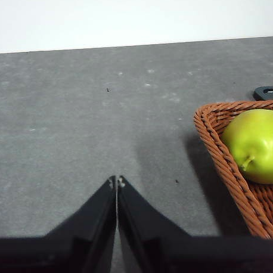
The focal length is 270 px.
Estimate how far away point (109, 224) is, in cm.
10.2
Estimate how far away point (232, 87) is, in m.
0.492
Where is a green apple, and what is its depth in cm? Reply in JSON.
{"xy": [264, 145], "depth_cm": 22.9}
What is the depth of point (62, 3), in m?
0.664
